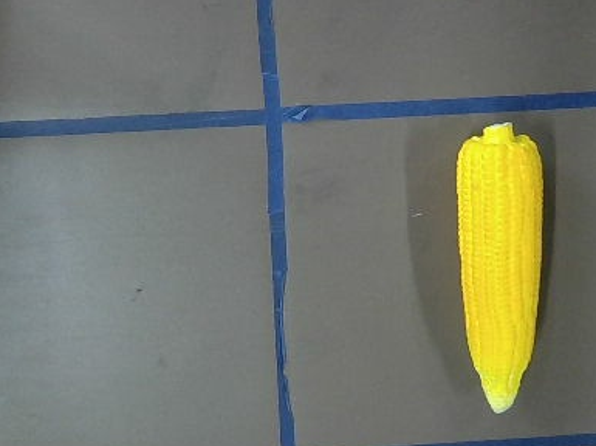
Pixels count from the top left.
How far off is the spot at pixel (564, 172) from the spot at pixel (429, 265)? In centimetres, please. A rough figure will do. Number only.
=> 11
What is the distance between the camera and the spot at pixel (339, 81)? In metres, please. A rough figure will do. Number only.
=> 0.45
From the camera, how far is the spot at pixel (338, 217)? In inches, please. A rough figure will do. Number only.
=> 18
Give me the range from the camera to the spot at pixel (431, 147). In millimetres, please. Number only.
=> 457
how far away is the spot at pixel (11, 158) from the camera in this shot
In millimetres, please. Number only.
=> 453
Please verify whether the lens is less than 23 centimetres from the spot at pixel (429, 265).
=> no
